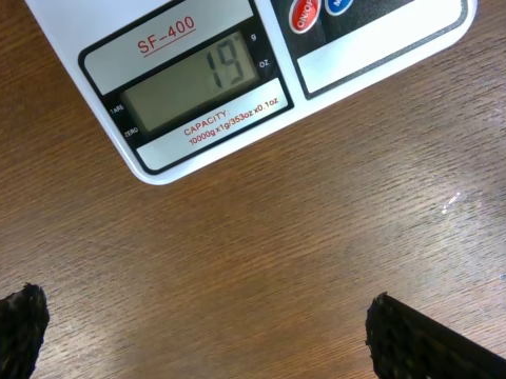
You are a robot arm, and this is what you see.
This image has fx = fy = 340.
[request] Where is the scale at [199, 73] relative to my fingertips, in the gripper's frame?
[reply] Left: 0.5 cm; up: 5.4 cm; forward: 6.9 cm
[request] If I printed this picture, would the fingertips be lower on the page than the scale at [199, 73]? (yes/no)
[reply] Yes
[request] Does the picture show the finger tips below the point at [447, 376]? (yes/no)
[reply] No
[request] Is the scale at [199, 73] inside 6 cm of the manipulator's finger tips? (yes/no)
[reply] No
